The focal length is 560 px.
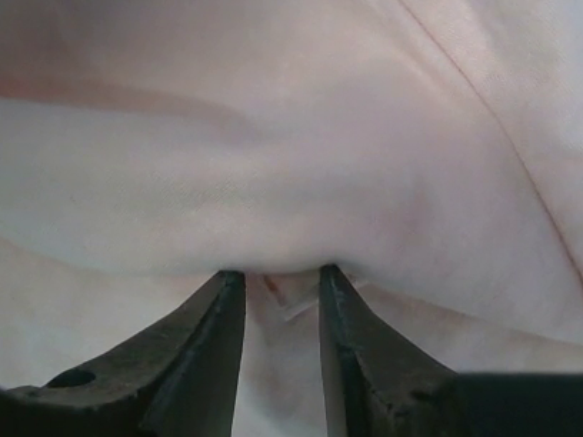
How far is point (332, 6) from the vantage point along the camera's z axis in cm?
13.8

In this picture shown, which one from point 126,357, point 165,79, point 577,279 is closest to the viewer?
point 126,357

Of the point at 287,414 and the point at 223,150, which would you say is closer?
the point at 223,150

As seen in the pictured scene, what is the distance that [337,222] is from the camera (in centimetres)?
13.4

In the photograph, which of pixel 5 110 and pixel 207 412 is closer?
pixel 207 412

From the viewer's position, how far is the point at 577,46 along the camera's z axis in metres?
0.13

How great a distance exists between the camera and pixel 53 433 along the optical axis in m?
0.04

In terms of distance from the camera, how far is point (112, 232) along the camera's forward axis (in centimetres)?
14.3

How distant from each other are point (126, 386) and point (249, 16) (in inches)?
4.07

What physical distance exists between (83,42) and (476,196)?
11.2 centimetres

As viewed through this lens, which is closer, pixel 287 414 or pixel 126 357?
pixel 126 357

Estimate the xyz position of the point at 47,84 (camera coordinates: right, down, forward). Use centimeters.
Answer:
(-6.8, -3.8, 15.7)

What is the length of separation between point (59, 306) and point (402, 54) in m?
0.12

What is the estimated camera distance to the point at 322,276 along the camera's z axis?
0.13 m

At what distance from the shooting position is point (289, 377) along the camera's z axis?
0.531 feet

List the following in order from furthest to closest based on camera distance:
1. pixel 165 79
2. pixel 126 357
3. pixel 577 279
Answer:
1. pixel 165 79
2. pixel 577 279
3. pixel 126 357

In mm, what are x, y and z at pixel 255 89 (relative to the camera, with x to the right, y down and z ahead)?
(-9, -34, 147)

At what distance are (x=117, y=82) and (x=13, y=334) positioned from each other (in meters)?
0.09

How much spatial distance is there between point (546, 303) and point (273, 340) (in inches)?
2.87

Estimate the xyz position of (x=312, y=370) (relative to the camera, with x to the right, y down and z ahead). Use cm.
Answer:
(0.6, 4.3, 16.0)

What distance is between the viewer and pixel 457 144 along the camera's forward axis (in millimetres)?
131

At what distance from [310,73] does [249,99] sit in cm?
1.8

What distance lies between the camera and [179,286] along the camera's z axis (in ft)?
0.52
